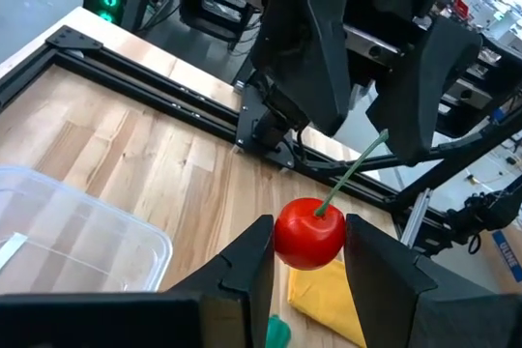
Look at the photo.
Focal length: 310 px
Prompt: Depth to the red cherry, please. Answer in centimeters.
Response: approx. 9.6 cm

